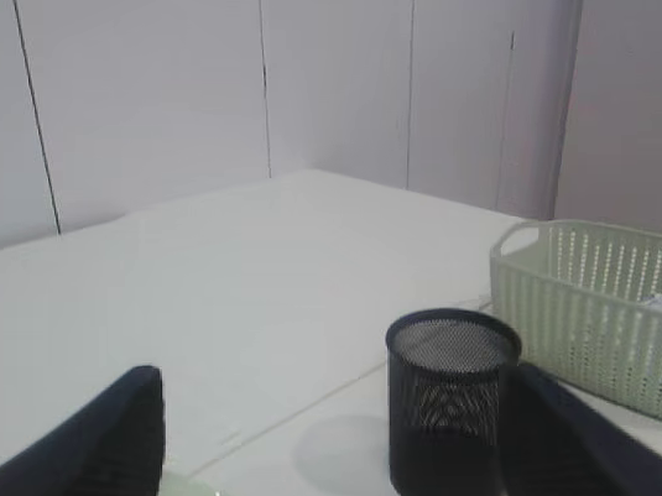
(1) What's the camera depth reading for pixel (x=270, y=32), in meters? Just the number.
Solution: 1.043
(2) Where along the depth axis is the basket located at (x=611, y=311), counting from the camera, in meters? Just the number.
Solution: 0.450
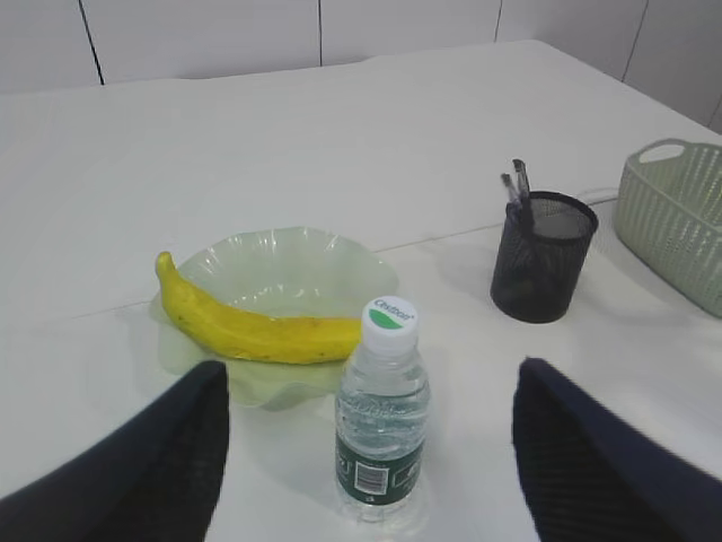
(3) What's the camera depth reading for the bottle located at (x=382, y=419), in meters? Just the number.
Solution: 0.328
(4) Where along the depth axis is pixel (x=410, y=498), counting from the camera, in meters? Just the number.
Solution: 0.390
